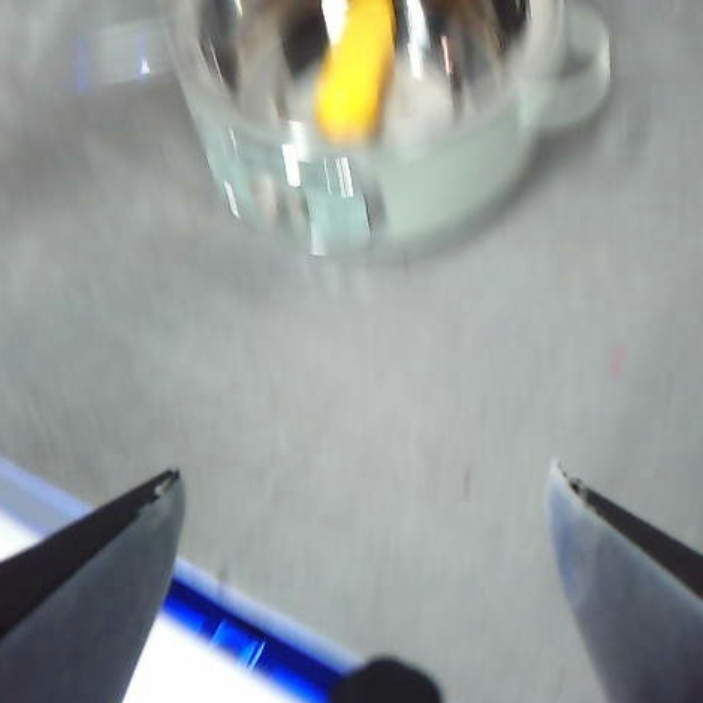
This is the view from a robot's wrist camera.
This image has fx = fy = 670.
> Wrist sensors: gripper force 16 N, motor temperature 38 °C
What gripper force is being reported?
The reported gripper force is 16 N.
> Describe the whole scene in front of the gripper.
A shiny metal pot with a pale green outside sits on a grey surface at the top of the view, with a yellow object inside it. The two gripper fingers reach in from the lower left and lower right, with nothing between their tips. A blue and white object lies at the lower left, and the picture is somewhat blurry.
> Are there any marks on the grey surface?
Yes, there is a small, faint pinkish-red mark on the right side of it.
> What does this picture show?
It shows a gripper open above a grey surface, with a pale green pot holding a yellow object and a blue and white item nearby.
> Left or right of the gripper: the point @ x=356, y=62? Use a full sentence.
To grasp the point @ x=356, y=62, the jaws have to slide left.
> hmm, the pot @ x=456, y=165... left of my hand or right? Use a full sentence.
Relative to the end effector, the pot @ x=456, y=165 falls on the right.
